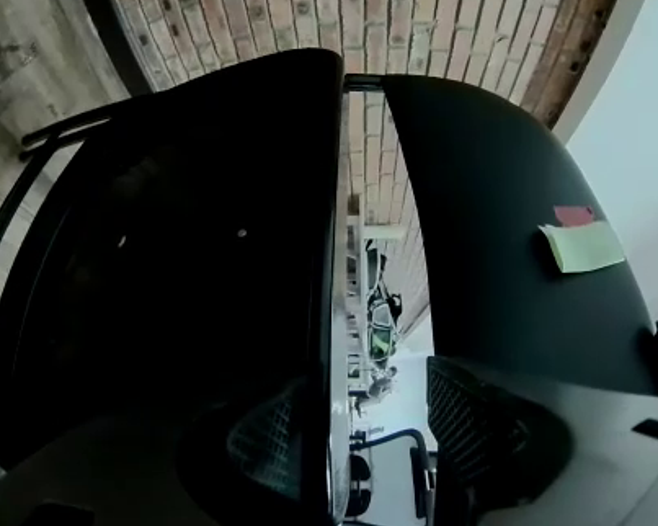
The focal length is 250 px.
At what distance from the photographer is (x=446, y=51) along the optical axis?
45.6 centimetres

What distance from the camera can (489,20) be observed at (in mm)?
355

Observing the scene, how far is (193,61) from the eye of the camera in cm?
52.1

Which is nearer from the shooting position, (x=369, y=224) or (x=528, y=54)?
(x=528, y=54)

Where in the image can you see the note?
(583,244)

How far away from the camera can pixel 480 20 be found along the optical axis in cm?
36.1

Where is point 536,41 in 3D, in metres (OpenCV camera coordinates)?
(0.528, -0.586, 0.359)

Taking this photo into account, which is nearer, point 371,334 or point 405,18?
point 405,18

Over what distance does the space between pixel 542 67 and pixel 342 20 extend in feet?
1.920

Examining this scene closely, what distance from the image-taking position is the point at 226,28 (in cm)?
44.8

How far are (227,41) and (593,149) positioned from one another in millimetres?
1156

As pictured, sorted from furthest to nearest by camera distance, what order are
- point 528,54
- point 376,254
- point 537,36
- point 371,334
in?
point 371,334, point 376,254, point 528,54, point 537,36

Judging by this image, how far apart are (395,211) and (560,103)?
2.594 feet

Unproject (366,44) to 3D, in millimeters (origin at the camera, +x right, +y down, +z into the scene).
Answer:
(74, -540, 476)

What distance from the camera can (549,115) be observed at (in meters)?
0.541

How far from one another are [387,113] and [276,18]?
404 millimetres

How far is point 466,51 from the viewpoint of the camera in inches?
17.44

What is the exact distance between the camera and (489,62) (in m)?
0.455
